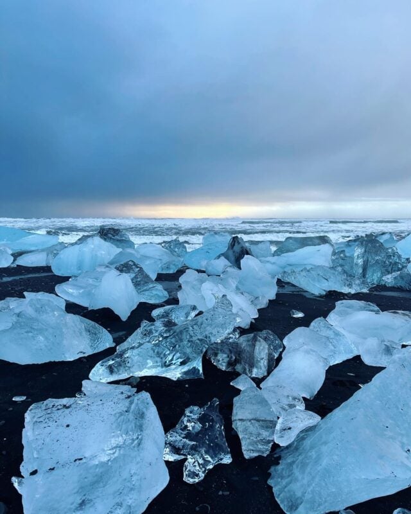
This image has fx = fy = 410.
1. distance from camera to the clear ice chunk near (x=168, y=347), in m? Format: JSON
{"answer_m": 2.620}
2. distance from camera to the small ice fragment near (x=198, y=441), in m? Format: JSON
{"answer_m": 1.892}
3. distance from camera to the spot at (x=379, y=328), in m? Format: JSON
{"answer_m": 3.155}
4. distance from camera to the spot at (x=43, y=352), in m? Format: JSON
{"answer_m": 2.730}
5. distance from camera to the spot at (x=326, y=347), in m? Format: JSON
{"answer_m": 2.861}
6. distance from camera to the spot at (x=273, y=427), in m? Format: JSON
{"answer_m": 1.938}
